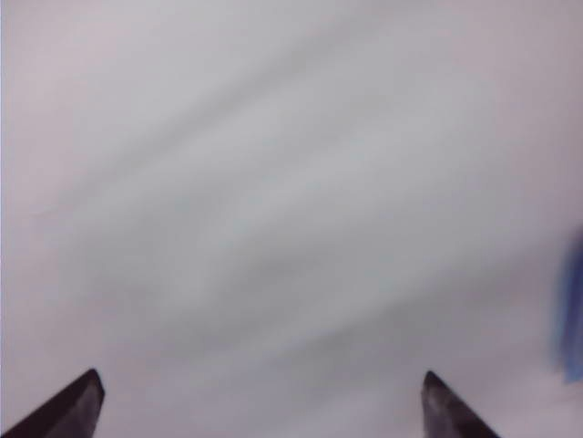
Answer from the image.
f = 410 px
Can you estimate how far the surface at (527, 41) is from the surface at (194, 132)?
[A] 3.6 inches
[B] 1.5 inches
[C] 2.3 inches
[A]

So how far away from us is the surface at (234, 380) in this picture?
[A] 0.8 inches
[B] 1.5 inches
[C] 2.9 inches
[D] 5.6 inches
[D]

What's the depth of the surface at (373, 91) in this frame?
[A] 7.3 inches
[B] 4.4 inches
[B]

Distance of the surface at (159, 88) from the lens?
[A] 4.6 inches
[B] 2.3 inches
[A]

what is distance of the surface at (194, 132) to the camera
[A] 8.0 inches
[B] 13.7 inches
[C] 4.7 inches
[C]

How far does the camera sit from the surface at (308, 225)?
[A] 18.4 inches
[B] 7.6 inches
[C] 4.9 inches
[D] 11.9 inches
[C]

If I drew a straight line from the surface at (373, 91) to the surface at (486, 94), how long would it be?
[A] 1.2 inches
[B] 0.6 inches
[A]

